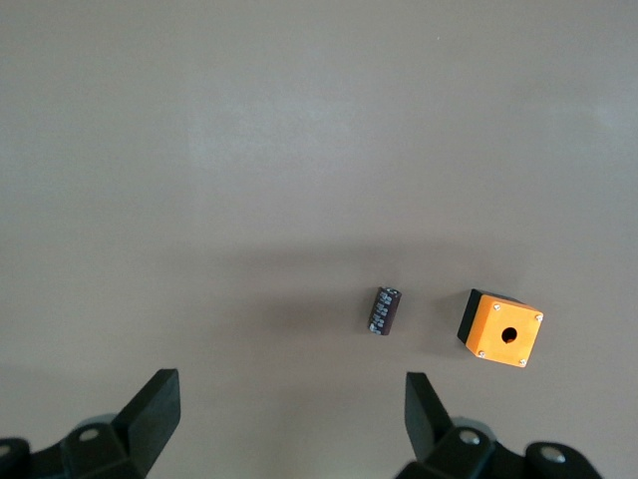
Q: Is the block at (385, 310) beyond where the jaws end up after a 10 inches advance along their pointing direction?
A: yes
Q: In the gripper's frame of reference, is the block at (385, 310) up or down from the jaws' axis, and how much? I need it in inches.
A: 3 inches down
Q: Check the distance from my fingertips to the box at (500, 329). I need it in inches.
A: 17 inches
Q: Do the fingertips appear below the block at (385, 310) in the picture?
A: yes
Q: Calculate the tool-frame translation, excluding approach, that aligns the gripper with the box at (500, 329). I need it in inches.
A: 10 inches to the right; 4 inches down
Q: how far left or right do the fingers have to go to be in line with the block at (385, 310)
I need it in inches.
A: 4 inches to the right
